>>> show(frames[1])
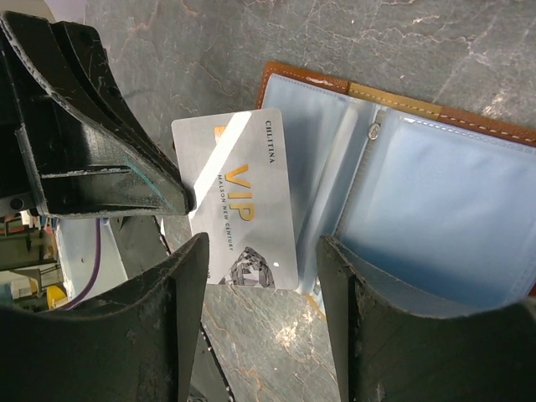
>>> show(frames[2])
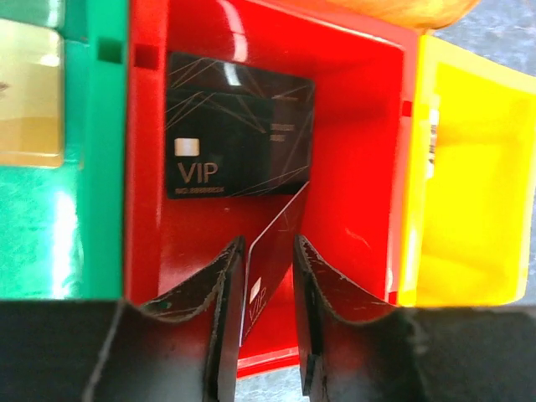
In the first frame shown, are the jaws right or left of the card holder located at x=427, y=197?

left

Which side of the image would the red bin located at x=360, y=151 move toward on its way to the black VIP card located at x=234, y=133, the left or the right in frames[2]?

left

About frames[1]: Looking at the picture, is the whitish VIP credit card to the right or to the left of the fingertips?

left

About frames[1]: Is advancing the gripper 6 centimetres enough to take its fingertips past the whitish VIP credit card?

yes

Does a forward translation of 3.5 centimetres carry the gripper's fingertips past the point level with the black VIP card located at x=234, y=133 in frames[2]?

no

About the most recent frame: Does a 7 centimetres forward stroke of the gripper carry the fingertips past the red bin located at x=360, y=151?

yes

